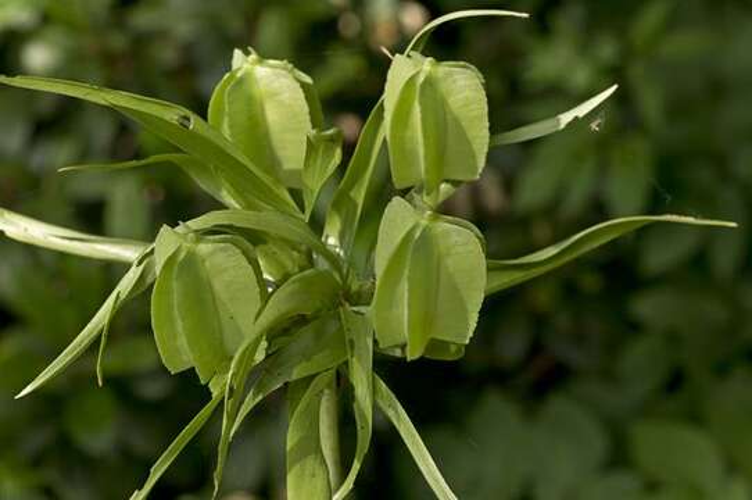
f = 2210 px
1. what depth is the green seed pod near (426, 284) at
44.2 cm
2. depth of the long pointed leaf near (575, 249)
47.2 cm
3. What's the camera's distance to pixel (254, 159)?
48.0 cm
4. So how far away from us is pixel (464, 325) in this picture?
45.3 cm
